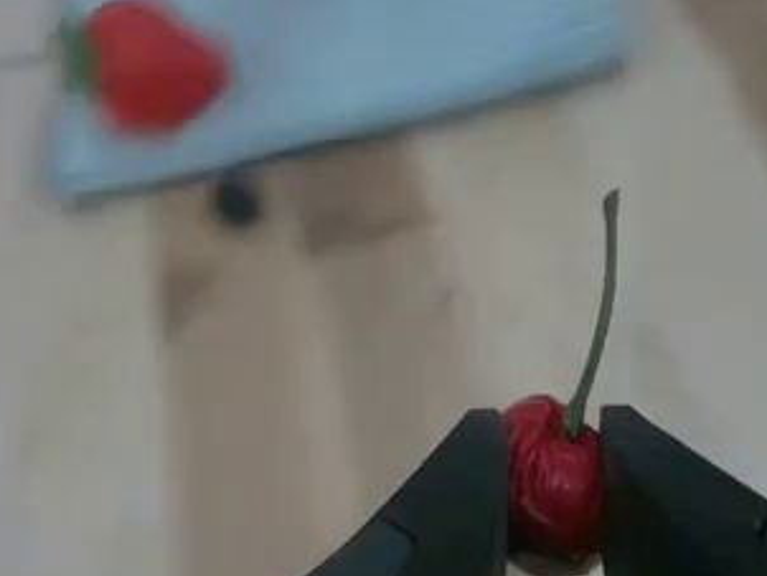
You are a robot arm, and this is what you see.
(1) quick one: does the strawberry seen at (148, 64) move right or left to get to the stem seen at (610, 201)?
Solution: Right.
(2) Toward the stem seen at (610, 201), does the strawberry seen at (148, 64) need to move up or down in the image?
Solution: Down.
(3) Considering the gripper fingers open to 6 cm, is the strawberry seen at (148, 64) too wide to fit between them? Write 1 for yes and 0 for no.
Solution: 0
